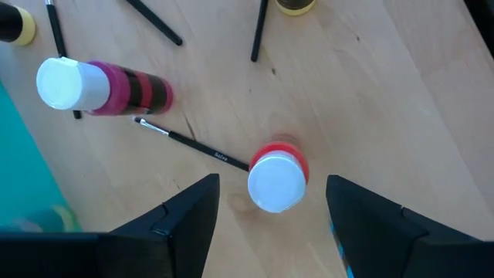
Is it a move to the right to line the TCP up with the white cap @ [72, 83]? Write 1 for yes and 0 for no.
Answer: 0
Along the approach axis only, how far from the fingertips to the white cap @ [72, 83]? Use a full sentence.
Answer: Moving straight along its axis, the tool tip reaches the level of the white cap @ [72, 83] after 3.1 centimetres.
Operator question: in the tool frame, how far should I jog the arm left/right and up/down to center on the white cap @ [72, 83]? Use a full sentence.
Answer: The in-plane displacement from the gripper axis to the white cap @ [72, 83] amounts to 10.0 centimetres to the left and 4.0 centimetres up.
